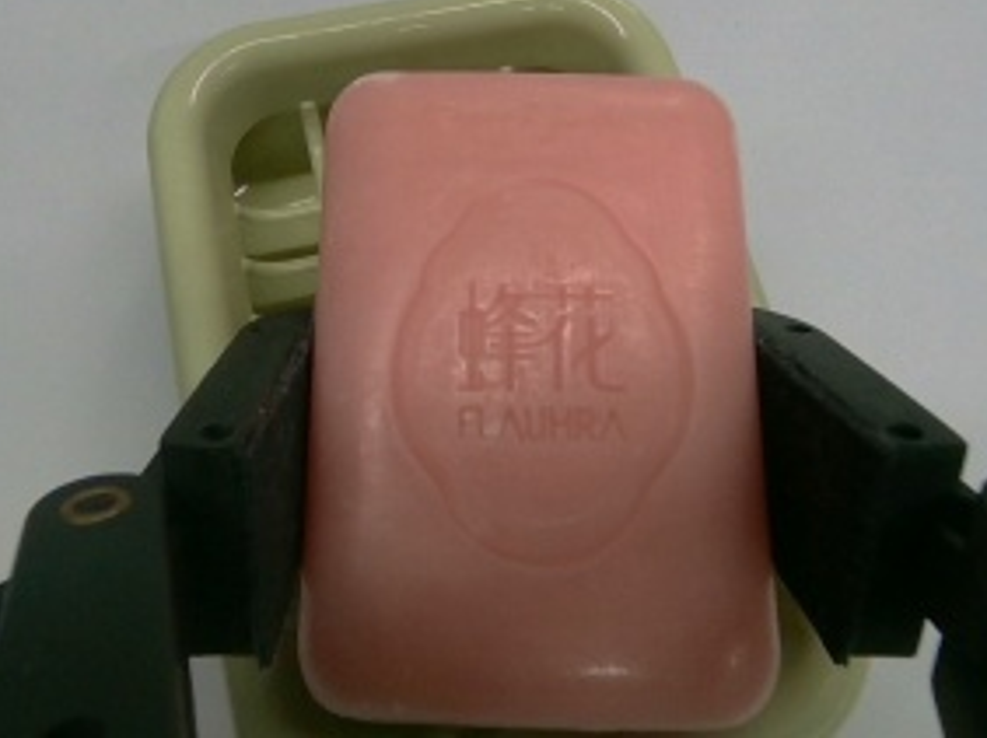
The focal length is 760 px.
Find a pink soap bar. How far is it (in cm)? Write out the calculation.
Pixel: (537, 568)
Edges: (313, 402), (754, 402)
Size in the image = 754 - 313 = 441 px
Physical size ≈ 4.9 cm
Distance = focal length * physical size / size in the image = 760 * 4.9 / 441 = 8.4 cm
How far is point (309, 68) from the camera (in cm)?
12.3
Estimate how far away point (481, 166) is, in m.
0.087
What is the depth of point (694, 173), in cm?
8.7
